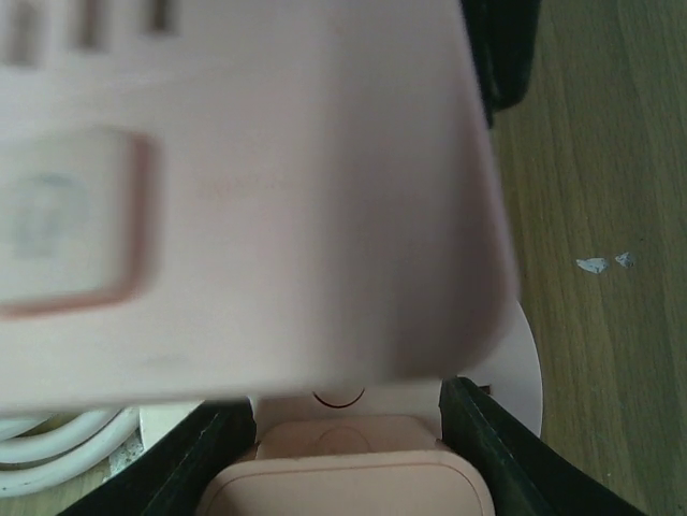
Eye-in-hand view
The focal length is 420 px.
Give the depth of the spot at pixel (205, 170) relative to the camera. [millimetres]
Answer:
I'd estimate 29 mm.
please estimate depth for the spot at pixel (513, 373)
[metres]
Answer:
0.102 m.
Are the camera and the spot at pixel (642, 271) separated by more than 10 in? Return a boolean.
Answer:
false
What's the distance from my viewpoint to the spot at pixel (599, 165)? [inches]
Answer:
I'd say 5.8 in.
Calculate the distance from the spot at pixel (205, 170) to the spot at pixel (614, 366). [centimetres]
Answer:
They're about 14.0 cm apart.
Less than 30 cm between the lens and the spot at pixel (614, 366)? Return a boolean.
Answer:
true
